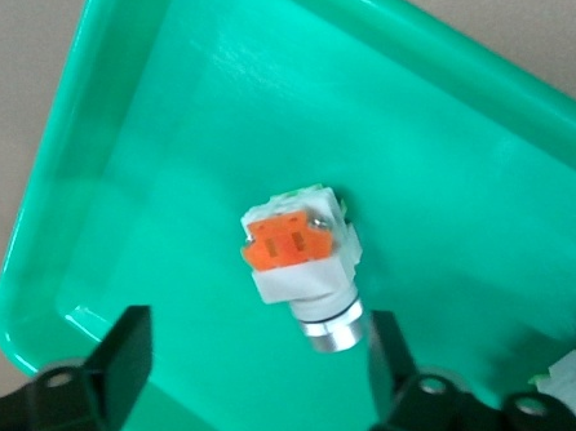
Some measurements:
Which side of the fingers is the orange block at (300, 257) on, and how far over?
1.4 centimeters to the right

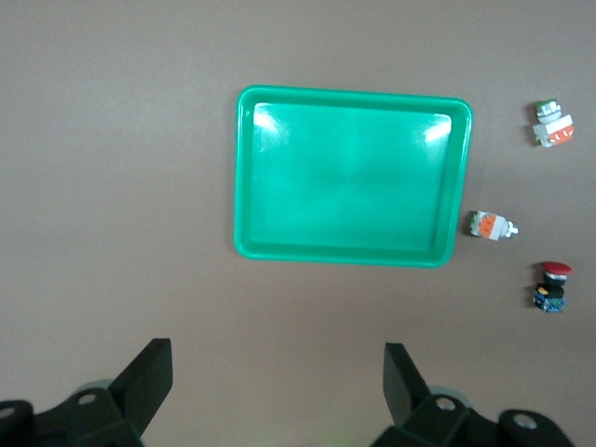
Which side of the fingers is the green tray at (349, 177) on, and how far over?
8.4 centimeters to the right

